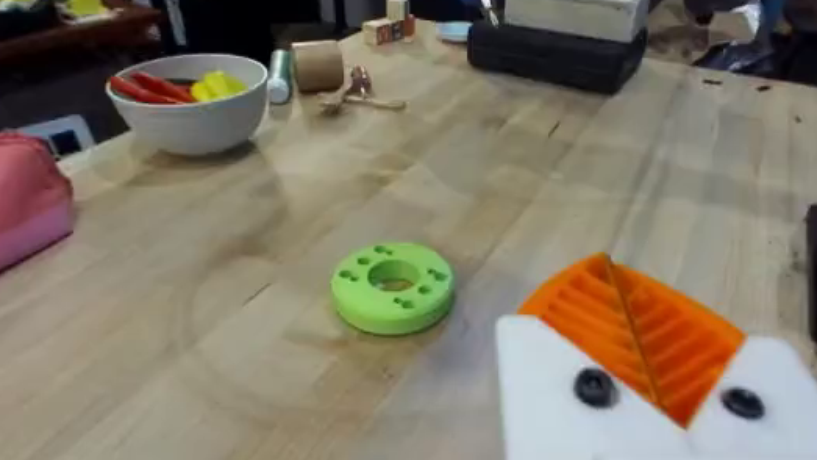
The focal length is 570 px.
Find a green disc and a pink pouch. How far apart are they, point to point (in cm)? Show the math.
Green disc: pixel (391, 279), depth ≈ 43.6 cm
Pink pouch: pixel (24, 196), depth ≈ 44.2 cm
Gap in the image plane ≈ 29.4 cm
Depth gap = 44.2 - 43.6 = 0.6 cm
Total distance = sqrt(gap in the image plane^2 + depth gap^2) = sqrt(29.4^2 + 0.6^2) = 29.4 cm
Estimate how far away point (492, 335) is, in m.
0.395
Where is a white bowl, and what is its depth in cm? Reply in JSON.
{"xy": [197, 129], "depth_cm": 54.6}
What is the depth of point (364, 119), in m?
0.688
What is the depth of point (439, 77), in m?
0.814
